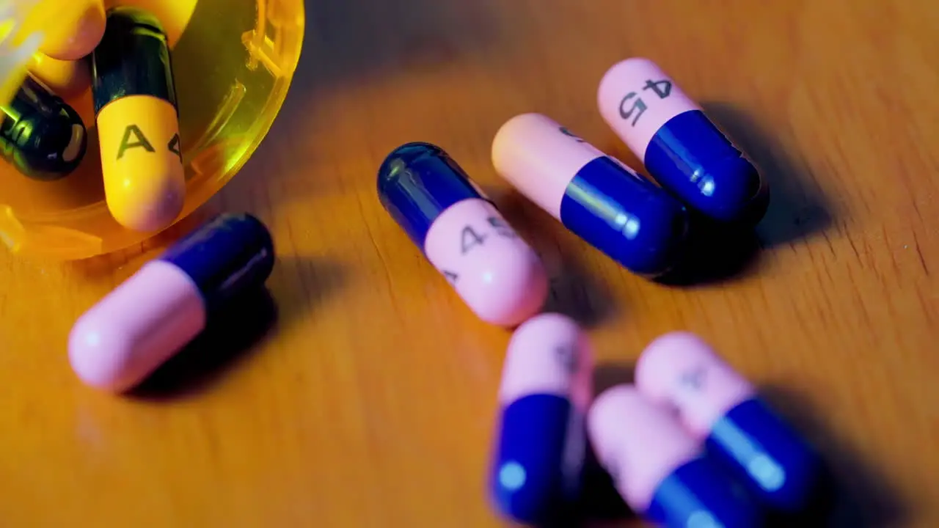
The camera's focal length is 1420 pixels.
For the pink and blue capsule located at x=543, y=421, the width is 6mm.
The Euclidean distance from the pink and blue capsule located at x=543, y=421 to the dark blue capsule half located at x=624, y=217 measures 19mm.
